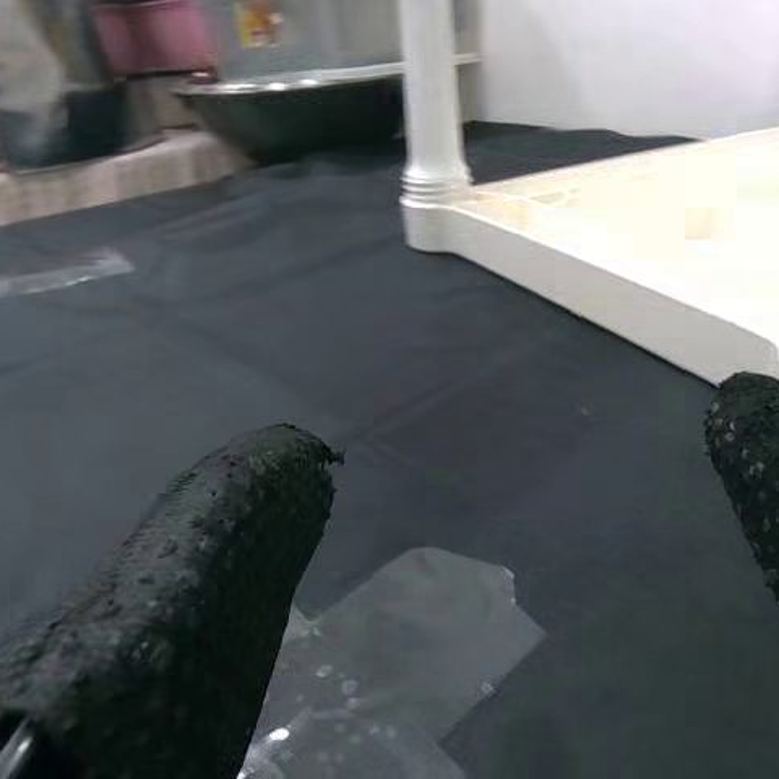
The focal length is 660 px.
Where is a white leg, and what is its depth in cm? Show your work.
Position in the image: (435, 177)
Edges: (405, 125), (459, 125)
Span in the image = 459 - 405 = 54 px
Physical span ≈ 3.5 cm
Distance from the camera = focal length * physical span / span in the image = 660 * 3.5 / 54 = 42.8 cm
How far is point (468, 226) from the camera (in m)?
0.417
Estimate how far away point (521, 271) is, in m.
0.378
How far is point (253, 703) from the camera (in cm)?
7.3
